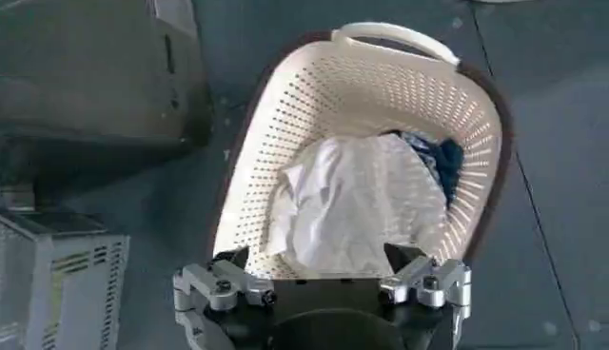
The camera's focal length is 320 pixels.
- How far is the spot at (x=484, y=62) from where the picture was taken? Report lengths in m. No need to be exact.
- About 0.58 m
